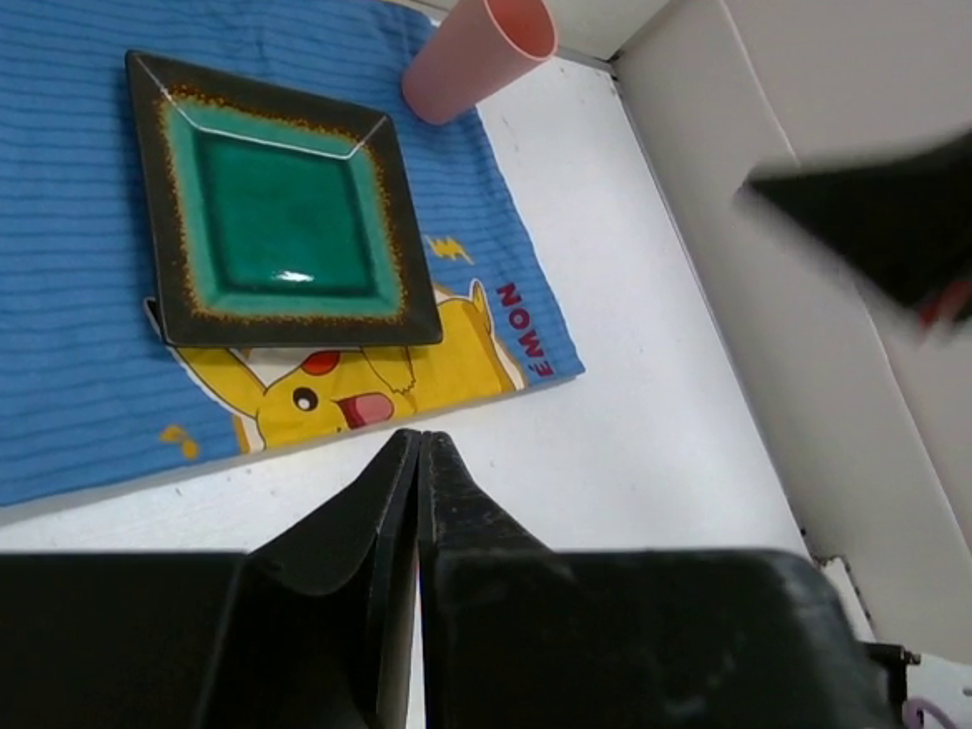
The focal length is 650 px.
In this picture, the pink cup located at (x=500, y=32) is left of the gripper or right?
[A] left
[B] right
B
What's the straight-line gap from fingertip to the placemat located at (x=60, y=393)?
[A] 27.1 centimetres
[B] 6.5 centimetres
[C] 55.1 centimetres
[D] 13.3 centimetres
A
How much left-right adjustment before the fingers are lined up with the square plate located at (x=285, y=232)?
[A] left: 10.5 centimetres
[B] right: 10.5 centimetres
A
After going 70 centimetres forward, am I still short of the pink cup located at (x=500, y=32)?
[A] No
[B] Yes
A
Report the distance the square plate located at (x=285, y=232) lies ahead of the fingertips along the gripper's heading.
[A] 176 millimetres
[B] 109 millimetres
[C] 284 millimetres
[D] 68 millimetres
C
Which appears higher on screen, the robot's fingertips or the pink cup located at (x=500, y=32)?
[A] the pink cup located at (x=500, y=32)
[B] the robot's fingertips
A
